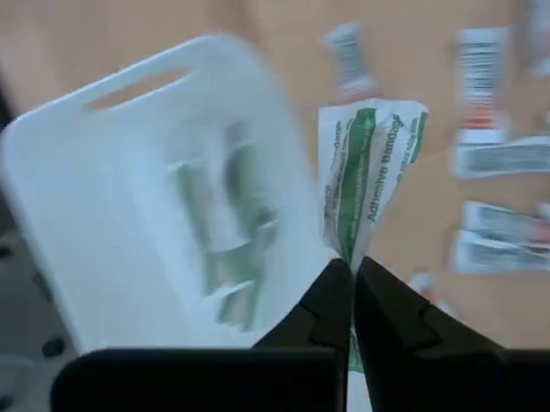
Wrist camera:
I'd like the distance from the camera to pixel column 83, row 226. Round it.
~26cm

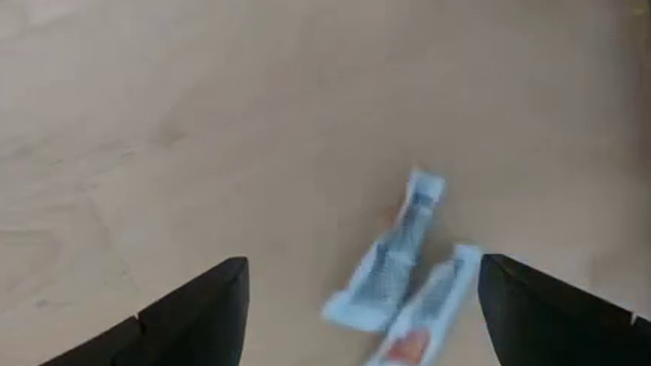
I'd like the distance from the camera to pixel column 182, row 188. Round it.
~17cm

